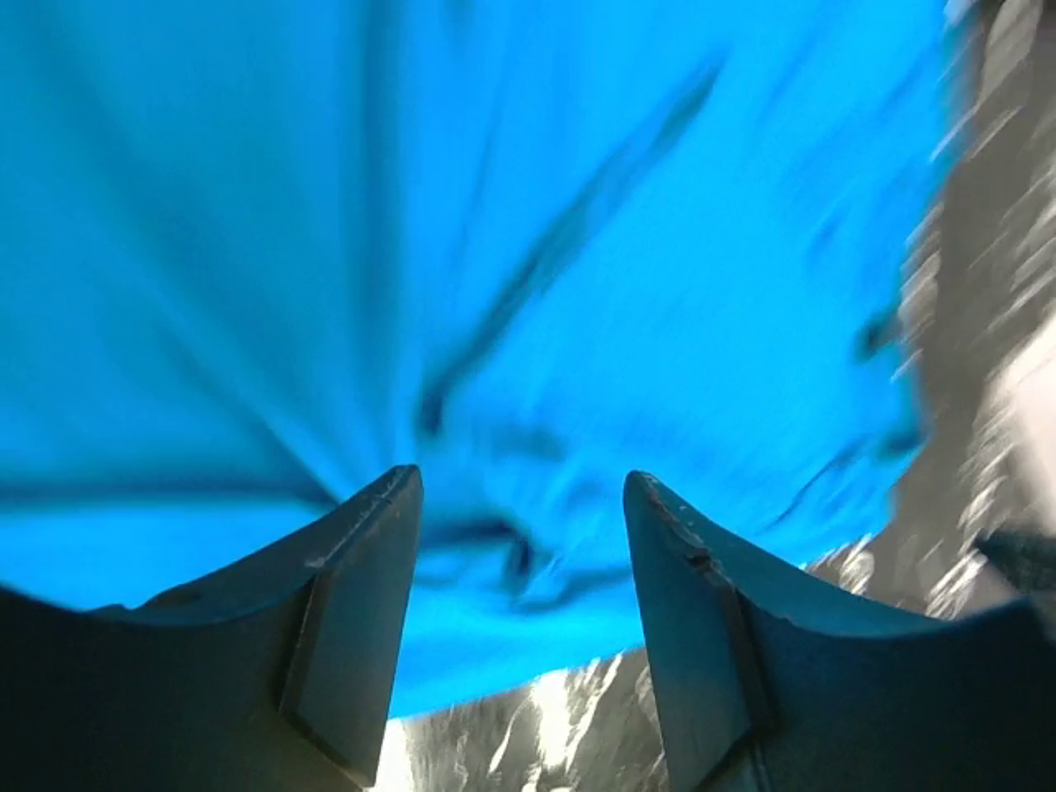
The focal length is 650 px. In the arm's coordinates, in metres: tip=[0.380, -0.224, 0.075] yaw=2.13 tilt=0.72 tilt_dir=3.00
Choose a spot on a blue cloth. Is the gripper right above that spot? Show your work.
Blue cloth: pixel (525, 248)
Going straight down, the gripper lands at: (433, 411)
Offset right in the image ≈ 0.030 m
Offset up in the image ≈ 0.047 m
Image right, in the arm's axes = (cos(yaw), sin(yaw)) = (cos(2.13), sin(2.13)) = (-0.531, 0.848)
Image up, in the arm's axes = (-sin(yaw), cos(yaw)) = (-0.848, -0.531)
Move = offset right · image right + offset up · image up = 0.030 · (-0.531, 0.848) + 0.047 · (-0.848, -0.531) = (-0.056, 0.000) m
Target = tip + move = (0.380, -0.224) + (-0.056, 0.000) = (0.324, -0.224) m
Distance to move = √((-0.056)² + 0.000²) = 0.056 m
Lined up (within 0.02 m)? 0.056 ≥ 0.02, so no
